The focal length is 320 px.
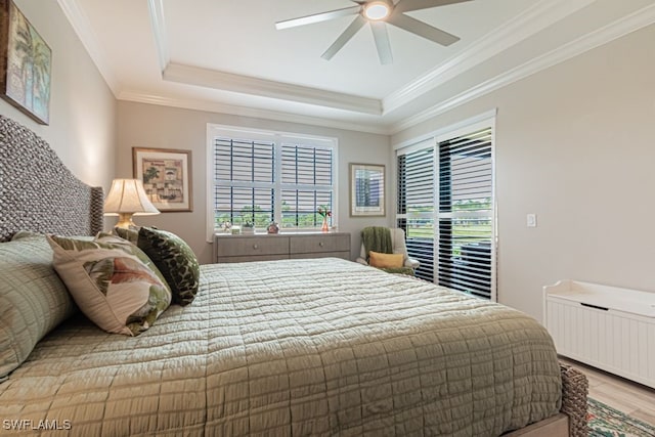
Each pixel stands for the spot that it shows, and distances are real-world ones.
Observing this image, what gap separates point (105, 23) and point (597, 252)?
4.02m

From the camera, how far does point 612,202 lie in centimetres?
236

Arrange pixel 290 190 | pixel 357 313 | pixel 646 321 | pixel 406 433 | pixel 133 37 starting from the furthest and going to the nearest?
pixel 290 190 → pixel 133 37 → pixel 646 321 → pixel 357 313 → pixel 406 433

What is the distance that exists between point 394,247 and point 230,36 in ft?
10.3

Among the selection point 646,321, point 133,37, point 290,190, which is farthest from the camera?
point 290,190

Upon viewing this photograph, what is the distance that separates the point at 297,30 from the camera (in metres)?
2.60

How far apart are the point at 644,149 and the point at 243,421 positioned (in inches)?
116

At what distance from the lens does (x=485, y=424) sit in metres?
1.06

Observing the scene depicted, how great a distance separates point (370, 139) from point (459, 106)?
1.43 metres

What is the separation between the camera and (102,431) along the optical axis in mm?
660

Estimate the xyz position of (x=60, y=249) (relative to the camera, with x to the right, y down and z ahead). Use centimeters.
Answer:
(-85, 10, 101)

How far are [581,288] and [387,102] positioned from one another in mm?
2862

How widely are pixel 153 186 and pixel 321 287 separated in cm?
281

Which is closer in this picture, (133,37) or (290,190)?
(133,37)

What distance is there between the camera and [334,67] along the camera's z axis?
10.6ft

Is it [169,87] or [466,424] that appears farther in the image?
[169,87]

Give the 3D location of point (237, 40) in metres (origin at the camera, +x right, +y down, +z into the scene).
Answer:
(-0.77, -1.54, 2.75)

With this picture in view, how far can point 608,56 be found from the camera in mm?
2383

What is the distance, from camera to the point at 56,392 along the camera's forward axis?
689 mm

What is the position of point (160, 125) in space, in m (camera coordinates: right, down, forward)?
(-1.91, -1.06, 3.63)

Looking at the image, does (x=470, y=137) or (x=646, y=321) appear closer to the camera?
(x=646, y=321)

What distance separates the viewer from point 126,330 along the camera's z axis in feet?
3.29

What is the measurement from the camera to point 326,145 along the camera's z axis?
4555mm
